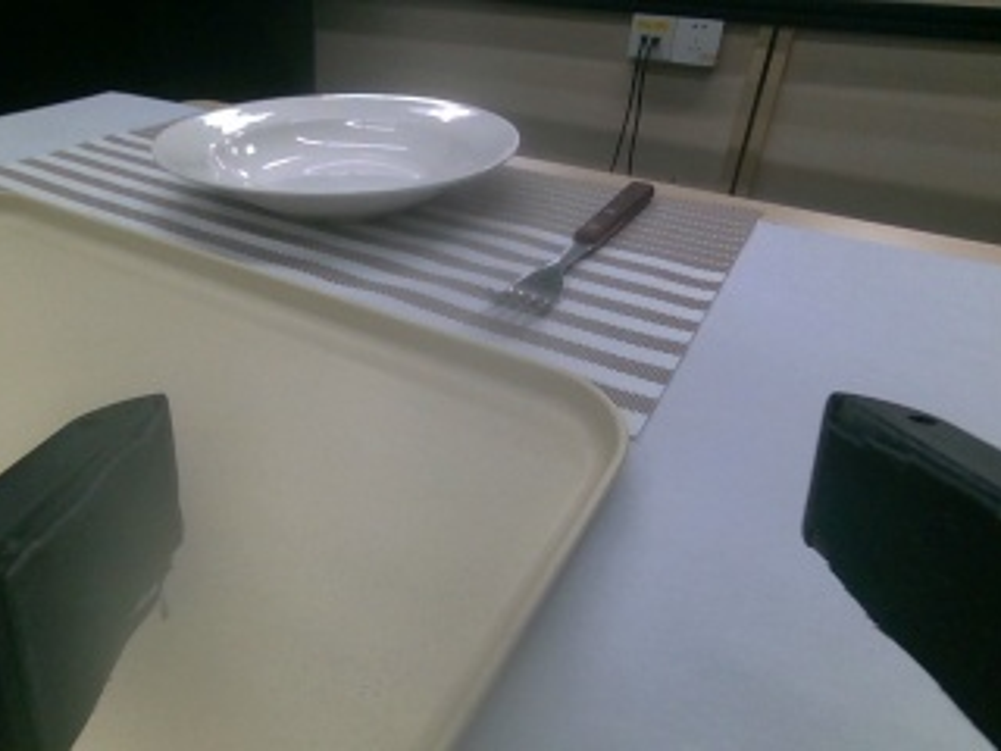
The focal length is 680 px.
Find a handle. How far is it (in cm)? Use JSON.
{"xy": [633, 198], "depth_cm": 39.0}
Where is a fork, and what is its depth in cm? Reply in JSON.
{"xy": [536, 292], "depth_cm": 30.7}
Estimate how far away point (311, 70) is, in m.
1.412
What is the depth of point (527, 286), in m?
0.312
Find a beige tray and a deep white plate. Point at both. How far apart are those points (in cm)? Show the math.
Beige tray: at (401, 461), depth ≈ 20.8 cm
Deep white plate: at (342, 154), depth ≈ 45.6 cm
Offset across the image ≈ 18.1 cm
Depth offset = 45.6 − 20.8 = 24.8 cm
Straight-line distance = √(offset across the image² + depth offset²) = √(18.1² + 24.8²) = 30.7 cm
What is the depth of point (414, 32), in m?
1.527
